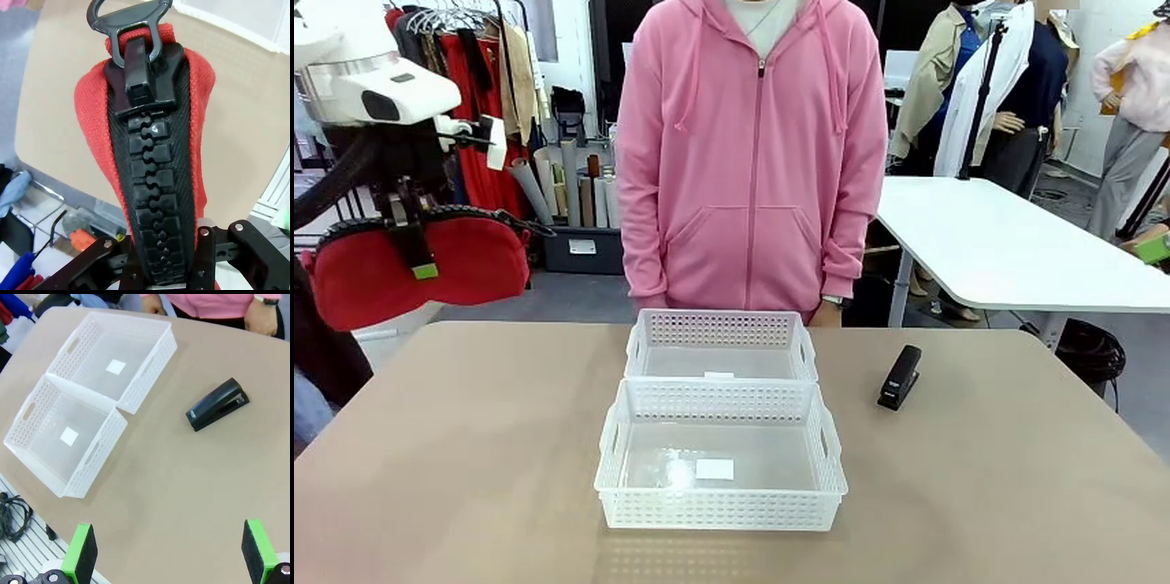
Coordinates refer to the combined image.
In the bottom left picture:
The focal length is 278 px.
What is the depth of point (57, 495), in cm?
51.0
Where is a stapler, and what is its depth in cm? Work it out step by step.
Location: (218, 404)
Edge pixels: (188, 419), (242, 389)
Size in pixels = sqrt((242 - 188)^2 + (419 - 389)^2) = 62 px
Real size ≈ 11.1 cm
Distance = focal length * real size / size in pixels = 278 * 11.1 / 62 = 49.8 cm
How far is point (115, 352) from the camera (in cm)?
69.0
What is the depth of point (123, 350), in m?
0.679
